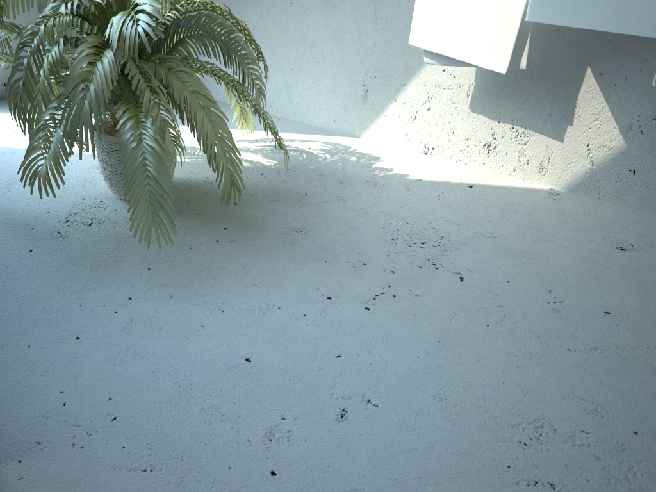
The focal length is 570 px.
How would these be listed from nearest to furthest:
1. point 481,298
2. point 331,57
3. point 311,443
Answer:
point 311,443, point 481,298, point 331,57

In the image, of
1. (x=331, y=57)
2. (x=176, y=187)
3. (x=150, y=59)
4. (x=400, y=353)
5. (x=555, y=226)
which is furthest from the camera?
(x=331, y=57)

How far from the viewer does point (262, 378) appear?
1.40 meters

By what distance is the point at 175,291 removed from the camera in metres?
1.69

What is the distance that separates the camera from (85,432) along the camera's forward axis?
125 centimetres

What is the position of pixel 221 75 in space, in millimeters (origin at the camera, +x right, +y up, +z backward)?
(-359, 575, -1912)

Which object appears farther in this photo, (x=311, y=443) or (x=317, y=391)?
(x=317, y=391)

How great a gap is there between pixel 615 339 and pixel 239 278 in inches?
42.8

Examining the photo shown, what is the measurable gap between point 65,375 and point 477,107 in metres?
1.83

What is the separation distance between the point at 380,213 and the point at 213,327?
83 centimetres

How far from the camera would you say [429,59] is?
2.22 m

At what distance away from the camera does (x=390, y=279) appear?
5.78 ft

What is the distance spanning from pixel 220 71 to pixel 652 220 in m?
1.67

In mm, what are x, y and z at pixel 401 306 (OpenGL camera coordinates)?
(213, -176, -1649)

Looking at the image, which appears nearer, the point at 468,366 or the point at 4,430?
the point at 4,430

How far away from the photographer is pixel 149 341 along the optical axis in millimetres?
1502

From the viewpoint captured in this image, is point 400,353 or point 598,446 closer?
point 598,446

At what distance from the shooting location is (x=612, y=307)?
65.5 inches

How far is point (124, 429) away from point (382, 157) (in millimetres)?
1683

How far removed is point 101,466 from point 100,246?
0.89 metres

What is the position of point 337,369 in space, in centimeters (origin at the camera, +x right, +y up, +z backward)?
(2, -31, -143)

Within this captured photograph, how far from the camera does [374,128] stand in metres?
2.70

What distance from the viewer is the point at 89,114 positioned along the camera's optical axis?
5.28ft
